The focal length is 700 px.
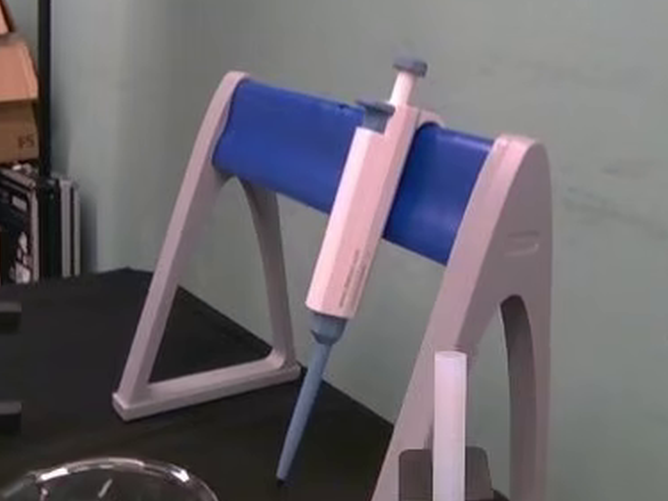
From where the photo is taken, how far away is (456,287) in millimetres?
343

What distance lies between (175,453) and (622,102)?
1.734 ft

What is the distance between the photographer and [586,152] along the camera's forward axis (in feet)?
2.371

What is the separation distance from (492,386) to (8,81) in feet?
4.659

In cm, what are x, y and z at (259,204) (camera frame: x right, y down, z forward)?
(-6.2, -3.9, 59.5)

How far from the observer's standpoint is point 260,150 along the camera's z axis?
0.505 meters

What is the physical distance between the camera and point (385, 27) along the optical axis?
3.031 feet

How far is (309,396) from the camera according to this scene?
39.9 cm

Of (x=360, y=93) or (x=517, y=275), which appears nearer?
(x=517, y=275)

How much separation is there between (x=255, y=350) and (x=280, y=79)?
1.791 ft

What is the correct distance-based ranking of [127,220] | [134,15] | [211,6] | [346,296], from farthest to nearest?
[127,220], [134,15], [211,6], [346,296]

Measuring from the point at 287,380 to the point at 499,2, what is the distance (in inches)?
18.98

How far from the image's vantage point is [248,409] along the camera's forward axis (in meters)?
0.604

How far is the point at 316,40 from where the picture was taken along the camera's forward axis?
1.034 metres

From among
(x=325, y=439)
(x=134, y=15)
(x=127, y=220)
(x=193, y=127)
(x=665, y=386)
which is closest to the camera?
(x=325, y=439)

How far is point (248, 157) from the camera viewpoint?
51.5cm

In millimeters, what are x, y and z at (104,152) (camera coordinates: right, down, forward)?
(-525, -227, 1658)

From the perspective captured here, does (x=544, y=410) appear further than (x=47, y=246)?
No

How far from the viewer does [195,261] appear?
4.511 ft

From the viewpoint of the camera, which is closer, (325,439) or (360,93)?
(325,439)

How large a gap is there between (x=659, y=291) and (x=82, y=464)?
0.568m

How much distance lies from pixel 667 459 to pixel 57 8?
5.517ft

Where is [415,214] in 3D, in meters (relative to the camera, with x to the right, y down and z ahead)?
(0.045, -0.019, 0.380)
